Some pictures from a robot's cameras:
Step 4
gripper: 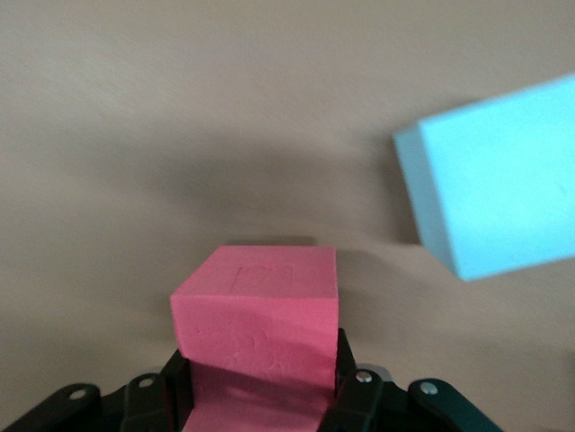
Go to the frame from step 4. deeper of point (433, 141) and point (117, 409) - Point (433, 141)
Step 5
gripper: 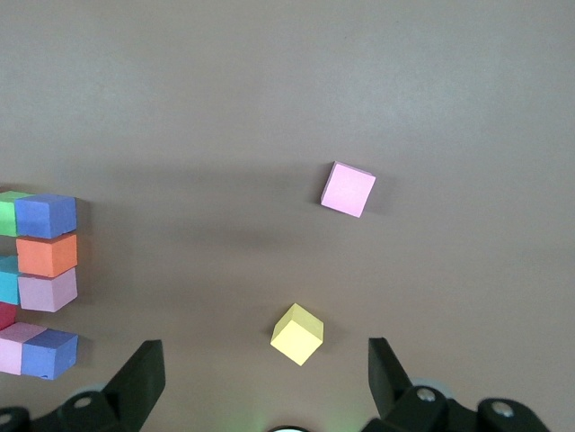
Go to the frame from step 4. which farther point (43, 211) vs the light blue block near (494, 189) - Point (43, 211)
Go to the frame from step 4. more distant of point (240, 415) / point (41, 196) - Point (41, 196)
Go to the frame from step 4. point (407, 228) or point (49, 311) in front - Point (407, 228)
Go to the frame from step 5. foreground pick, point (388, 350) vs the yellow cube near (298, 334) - Point (388, 350)
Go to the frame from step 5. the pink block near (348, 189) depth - 19.3 inches
